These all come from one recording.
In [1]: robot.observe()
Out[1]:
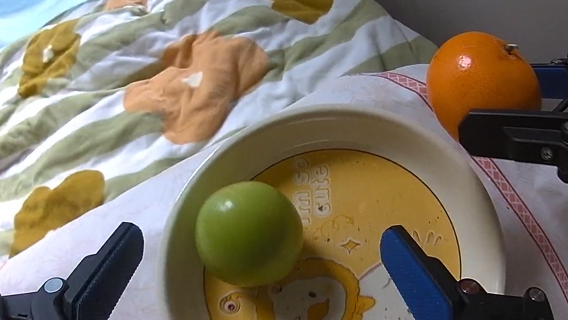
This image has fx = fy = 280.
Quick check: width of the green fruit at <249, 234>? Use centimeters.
Approximately 5.2 cm
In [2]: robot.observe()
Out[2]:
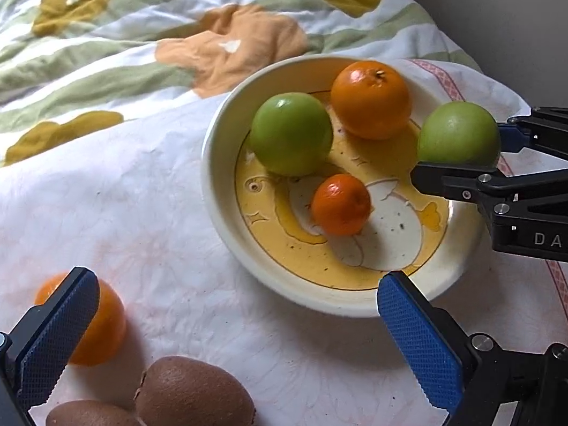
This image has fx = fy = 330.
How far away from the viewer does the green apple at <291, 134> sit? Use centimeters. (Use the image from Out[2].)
Approximately 19.3 cm
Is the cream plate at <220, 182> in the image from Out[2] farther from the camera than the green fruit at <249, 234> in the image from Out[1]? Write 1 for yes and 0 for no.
1
